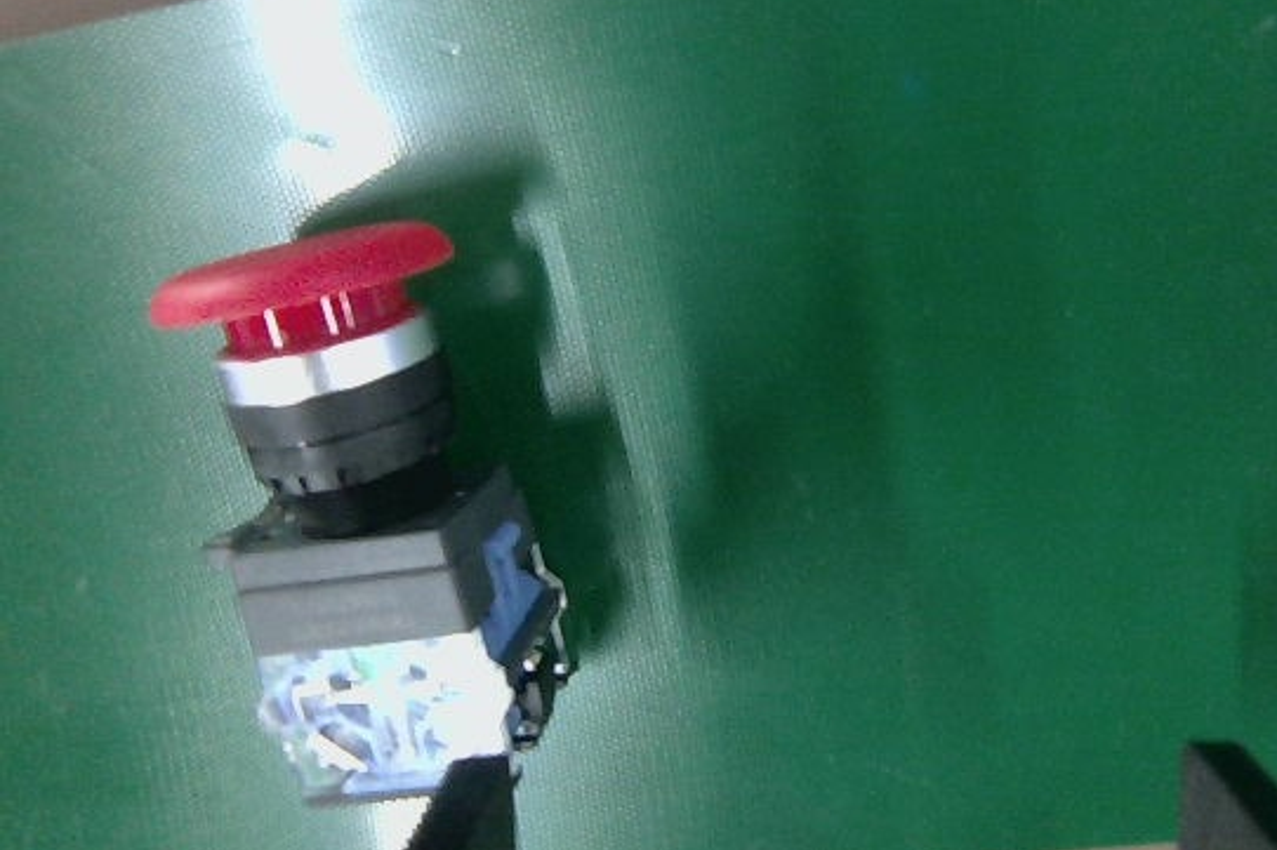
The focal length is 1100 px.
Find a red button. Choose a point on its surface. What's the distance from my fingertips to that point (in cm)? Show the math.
Where the fingertips would meet: at (839, 771), depth ≈ 16.0 cm
Red button: at (300, 295), depth ≈ 13.9 cm
Forward = object depth - fingertip depth = 13.9 - 16.0 = -2.1 cm
Right of the fingertips ≈ -7.0 cm
Down from the fingertips ≈ -6.8 cm
Straight-line distance = √(forward² + right² + down²) = √((-2.1)² + (-7.0)² + (-6.8)²) = 10.0 cm
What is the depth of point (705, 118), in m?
0.154
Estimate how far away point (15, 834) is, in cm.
19.5
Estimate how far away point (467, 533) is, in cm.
15.0
